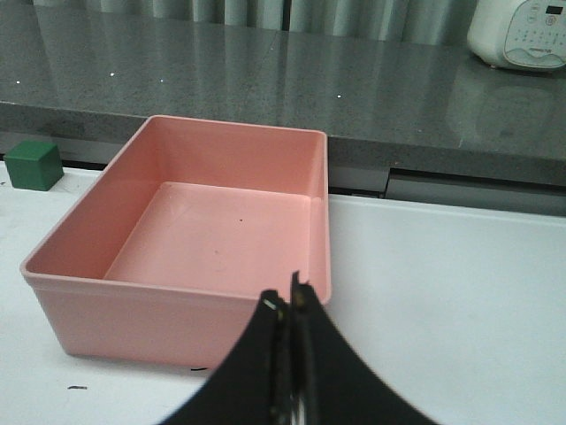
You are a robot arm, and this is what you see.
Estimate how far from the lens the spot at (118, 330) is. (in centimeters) Looks like 36.1 cm.
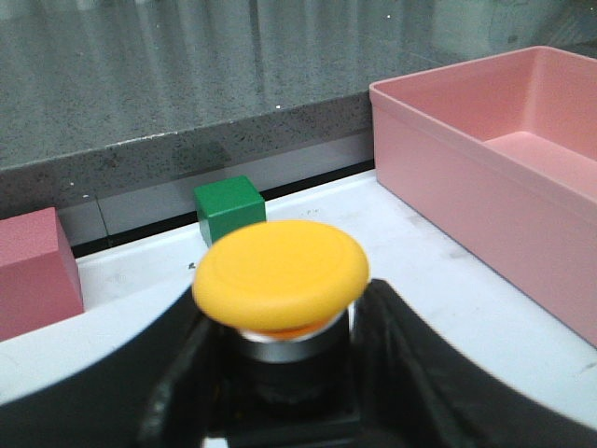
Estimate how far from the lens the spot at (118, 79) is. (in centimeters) Looks like 50.2 cm.
